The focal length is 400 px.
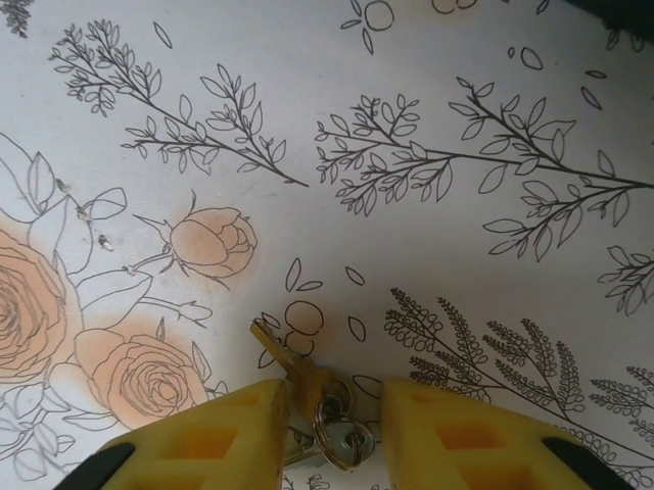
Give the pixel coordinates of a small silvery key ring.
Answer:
(343, 438)

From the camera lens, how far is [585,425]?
89 mm

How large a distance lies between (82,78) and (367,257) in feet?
0.234

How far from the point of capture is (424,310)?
0.285ft

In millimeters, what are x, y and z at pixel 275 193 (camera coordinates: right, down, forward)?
(-12, -11, 85)

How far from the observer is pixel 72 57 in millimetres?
82

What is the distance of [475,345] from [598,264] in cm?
3.0

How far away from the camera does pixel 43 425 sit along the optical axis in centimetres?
9.9

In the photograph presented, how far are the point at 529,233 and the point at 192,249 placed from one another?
0.072 metres

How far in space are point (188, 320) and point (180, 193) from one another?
0.095ft

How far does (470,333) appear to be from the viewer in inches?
3.43

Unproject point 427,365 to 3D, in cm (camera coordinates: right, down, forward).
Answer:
(2.2, 2.7, 8.9)

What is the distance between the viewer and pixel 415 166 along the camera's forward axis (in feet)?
0.268

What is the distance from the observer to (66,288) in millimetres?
92

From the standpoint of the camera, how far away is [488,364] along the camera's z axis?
88 mm
